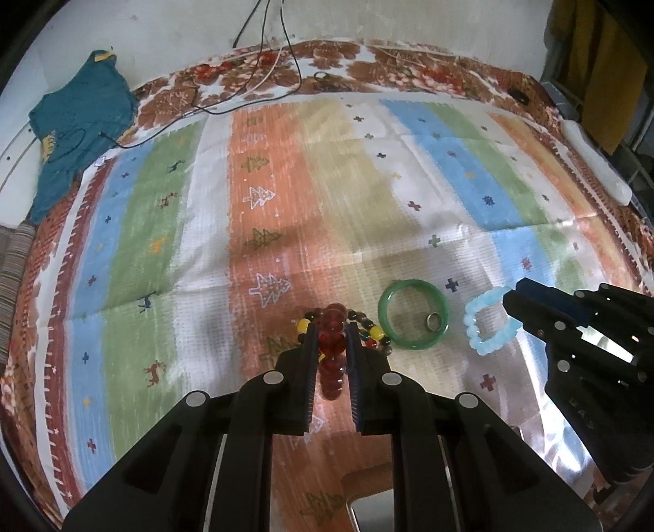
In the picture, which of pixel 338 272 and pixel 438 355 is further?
pixel 338 272

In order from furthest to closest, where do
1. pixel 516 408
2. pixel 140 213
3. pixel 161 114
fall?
pixel 161 114
pixel 140 213
pixel 516 408

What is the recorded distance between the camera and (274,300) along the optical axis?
244mm

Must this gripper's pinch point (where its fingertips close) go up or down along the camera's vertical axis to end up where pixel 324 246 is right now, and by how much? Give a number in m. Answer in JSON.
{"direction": "up", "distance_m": 0.061}

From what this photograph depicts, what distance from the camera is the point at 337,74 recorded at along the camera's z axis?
51.6cm

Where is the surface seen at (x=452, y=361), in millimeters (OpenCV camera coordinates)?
(120, 91, 219)

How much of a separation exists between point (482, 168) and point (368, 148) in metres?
0.21

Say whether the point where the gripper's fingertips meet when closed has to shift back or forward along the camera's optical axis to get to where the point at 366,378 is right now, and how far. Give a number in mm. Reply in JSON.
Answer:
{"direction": "back", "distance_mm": 54}

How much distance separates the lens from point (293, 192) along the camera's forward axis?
313mm

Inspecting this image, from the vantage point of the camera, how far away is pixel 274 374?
7.6 cm

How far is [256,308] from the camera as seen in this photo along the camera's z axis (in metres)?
0.24

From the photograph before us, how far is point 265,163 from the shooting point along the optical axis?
33.8cm

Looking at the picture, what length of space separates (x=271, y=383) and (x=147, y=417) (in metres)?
0.22

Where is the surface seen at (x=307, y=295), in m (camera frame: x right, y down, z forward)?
(-0.024, 0.025, 0.249)

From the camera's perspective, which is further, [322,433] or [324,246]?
[324,246]

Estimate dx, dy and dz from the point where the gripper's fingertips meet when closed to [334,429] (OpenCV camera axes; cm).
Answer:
(0.3, 10.3, 5.7)

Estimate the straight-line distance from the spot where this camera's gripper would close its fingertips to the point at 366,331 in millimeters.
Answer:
108

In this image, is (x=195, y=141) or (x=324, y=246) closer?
(x=324, y=246)

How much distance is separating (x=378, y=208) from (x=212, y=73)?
685mm

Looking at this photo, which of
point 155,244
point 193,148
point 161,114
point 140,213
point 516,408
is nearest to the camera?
point 516,408

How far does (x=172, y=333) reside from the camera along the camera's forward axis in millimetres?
214

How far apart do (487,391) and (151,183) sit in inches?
21.58

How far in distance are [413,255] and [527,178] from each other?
1.216 ft

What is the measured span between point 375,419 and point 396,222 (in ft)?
0.85

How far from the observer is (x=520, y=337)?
0.22 metres

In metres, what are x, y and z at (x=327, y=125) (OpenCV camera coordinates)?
(-0.008, -0.253, 0.392)

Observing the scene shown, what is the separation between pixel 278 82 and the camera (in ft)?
1.60
